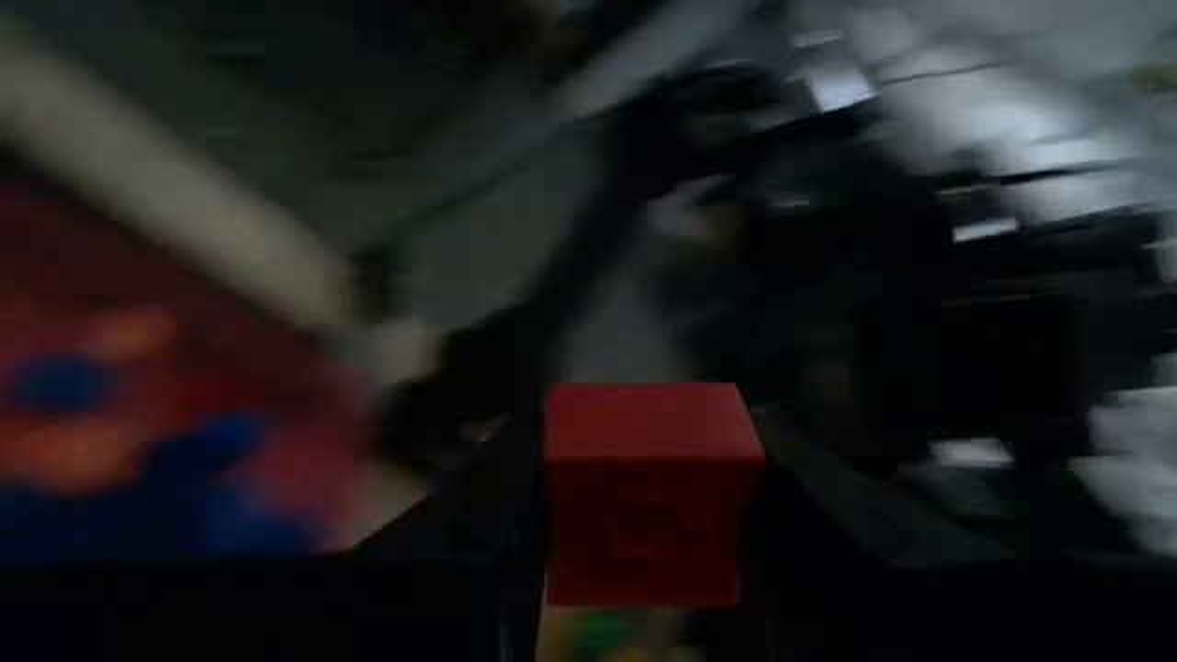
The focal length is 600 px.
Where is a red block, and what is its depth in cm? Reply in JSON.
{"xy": [651, 444], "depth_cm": 8.6}
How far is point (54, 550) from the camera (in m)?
0.264
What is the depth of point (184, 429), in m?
0.352
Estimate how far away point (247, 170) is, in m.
1.800
